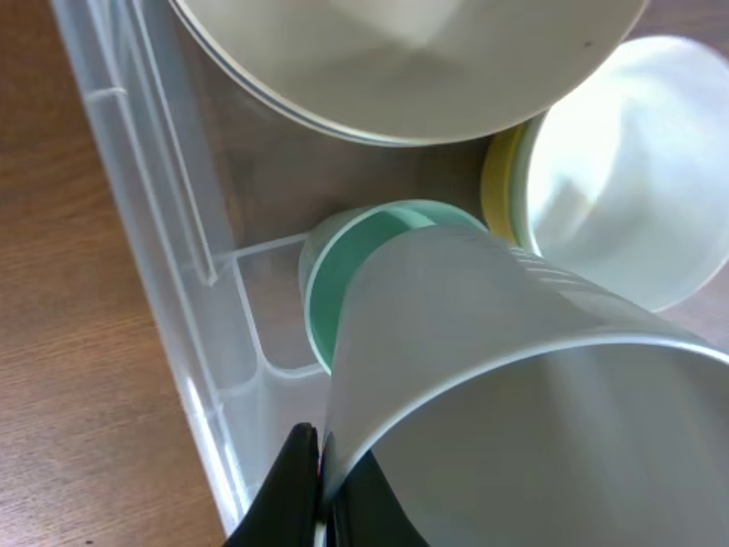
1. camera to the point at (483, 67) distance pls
approximately 0.225 meters
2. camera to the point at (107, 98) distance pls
approximately 0.109 meters
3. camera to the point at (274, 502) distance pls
approximately 0.064 meters
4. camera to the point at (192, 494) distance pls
approximately 0.270 meters
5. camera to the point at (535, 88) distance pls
approximately 0.204 meters
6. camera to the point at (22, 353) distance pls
approximately 0.232 meters
